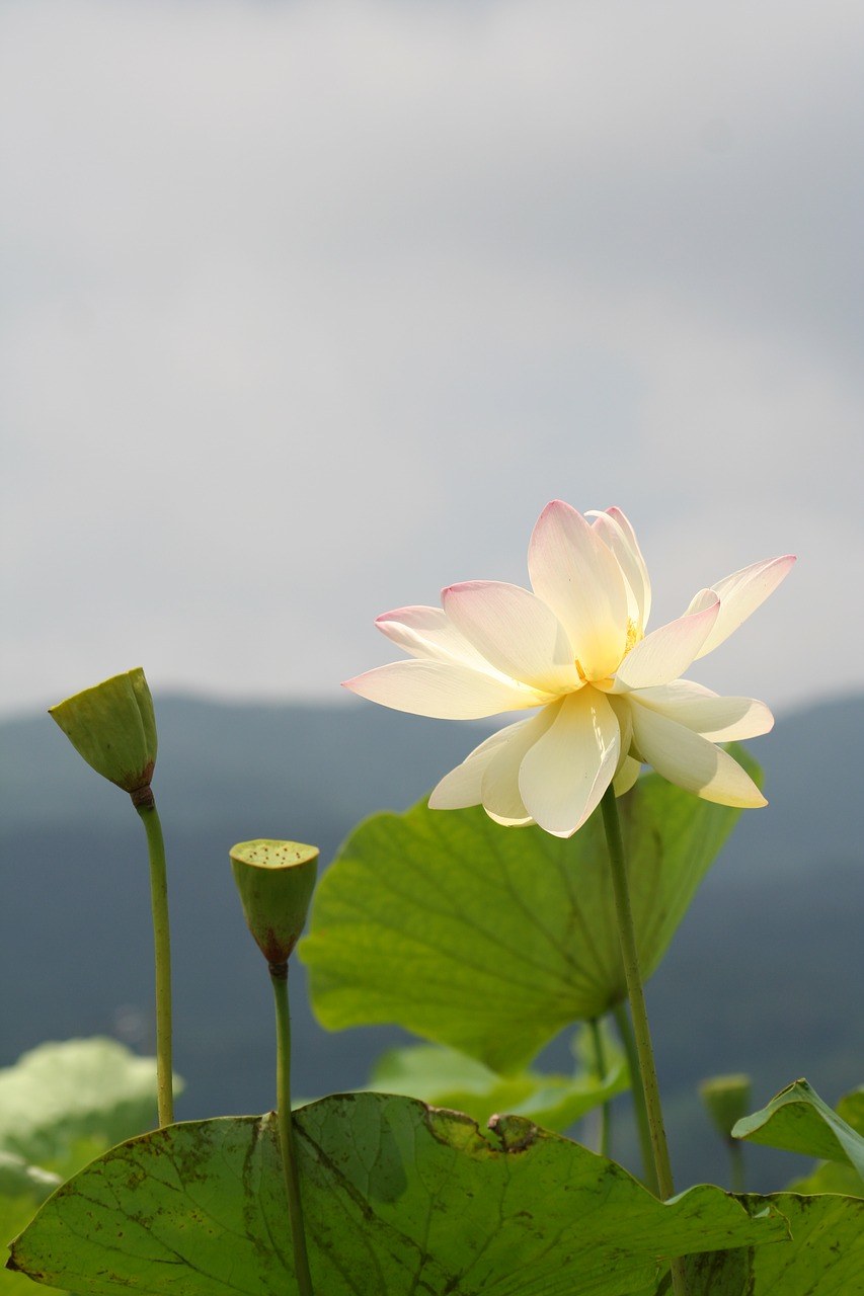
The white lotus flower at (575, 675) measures 21 cm across.
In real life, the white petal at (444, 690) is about 10 cm long.
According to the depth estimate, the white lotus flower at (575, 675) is 89 cm from the camera.
